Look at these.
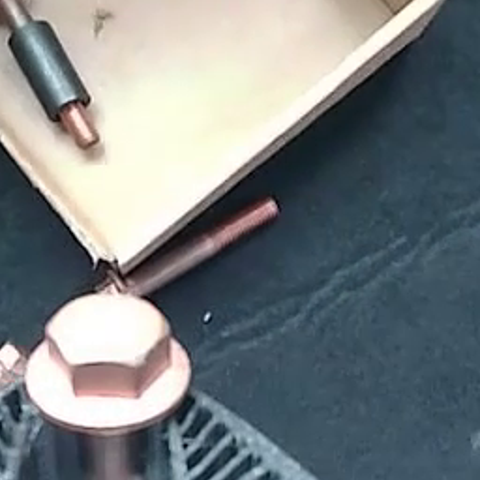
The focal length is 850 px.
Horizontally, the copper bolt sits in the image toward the left.
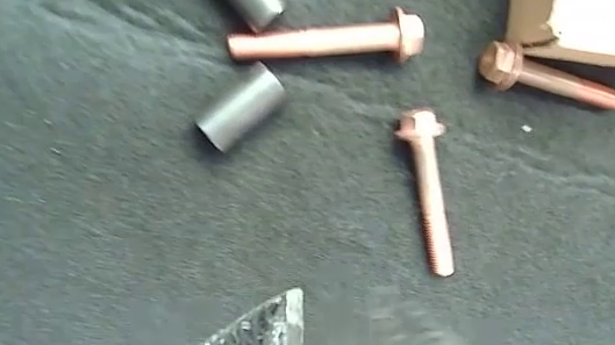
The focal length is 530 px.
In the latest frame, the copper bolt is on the right.
